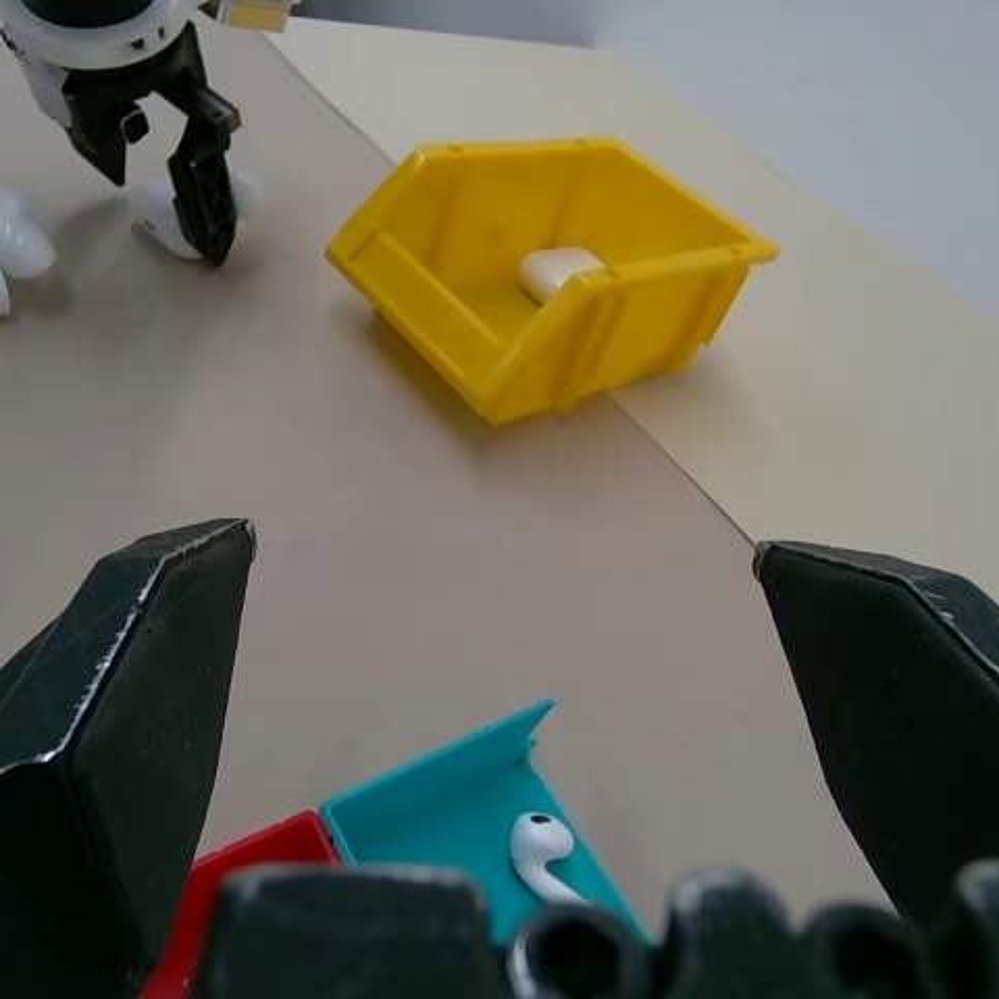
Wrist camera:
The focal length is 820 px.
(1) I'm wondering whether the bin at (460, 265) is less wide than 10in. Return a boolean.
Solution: True
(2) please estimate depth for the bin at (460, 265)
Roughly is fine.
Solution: Depth: 41cm.
